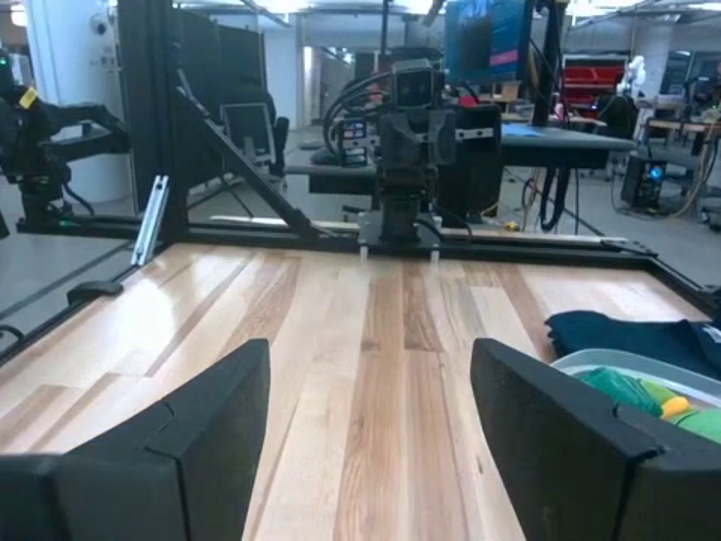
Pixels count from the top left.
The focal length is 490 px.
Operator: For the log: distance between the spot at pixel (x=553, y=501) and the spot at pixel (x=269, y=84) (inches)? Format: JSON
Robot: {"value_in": 198.7}
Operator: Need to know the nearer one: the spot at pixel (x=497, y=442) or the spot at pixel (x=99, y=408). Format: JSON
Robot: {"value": "spot at pixel (x=497, y=442)"}
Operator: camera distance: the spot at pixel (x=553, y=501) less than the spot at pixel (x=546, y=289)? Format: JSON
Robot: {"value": true}
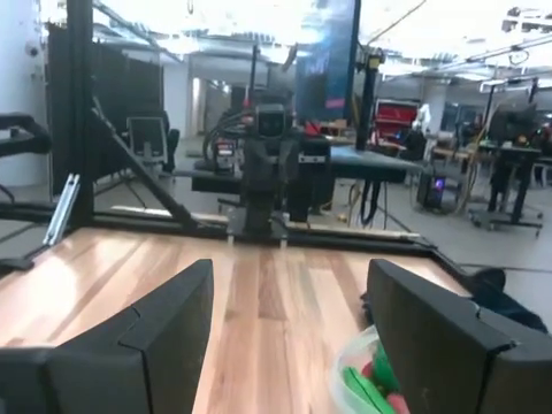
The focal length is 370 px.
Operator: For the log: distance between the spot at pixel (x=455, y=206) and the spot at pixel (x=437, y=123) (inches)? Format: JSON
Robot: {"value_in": 46.2}
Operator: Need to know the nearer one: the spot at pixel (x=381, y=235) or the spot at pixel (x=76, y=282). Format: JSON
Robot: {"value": "spot at pixel (x=76, y=282)"}
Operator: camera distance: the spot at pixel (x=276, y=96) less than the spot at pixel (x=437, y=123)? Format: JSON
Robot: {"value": true}
